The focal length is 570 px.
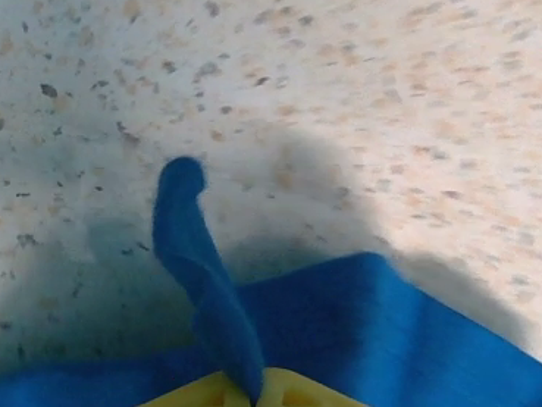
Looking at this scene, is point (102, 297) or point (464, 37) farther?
point (464, 37)

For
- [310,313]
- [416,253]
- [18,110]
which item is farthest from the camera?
[416,253]

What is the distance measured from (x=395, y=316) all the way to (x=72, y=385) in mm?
82

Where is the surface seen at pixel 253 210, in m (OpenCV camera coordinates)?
(-0.005, 0.002, 0.144)

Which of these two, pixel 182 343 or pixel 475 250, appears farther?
pixel 475 250

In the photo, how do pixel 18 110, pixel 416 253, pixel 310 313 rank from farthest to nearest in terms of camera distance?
pixel 416 253 → pixel 310 313 → pixel 18 110

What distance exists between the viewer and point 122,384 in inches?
4.89

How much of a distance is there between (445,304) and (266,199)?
0.07m

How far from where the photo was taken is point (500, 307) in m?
0.18

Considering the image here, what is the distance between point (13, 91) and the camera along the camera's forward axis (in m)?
0.12

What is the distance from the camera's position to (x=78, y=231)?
12.7cm

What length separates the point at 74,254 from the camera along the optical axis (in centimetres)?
12.6

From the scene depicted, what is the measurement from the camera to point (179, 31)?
135 millimetres

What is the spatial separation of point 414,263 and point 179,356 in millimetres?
73

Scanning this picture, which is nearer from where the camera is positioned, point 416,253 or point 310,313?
point 310,313

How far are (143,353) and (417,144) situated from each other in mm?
94

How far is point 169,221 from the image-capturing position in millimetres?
130

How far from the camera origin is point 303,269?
0.15 meters

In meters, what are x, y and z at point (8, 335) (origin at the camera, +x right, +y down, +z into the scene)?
(-0.057, 0.029, 0.121)

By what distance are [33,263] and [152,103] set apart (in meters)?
0.04

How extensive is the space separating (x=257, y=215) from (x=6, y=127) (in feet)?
0.20

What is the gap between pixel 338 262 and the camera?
14.9 cm

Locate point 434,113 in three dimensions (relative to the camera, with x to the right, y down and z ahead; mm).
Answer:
(47, -26, 167)
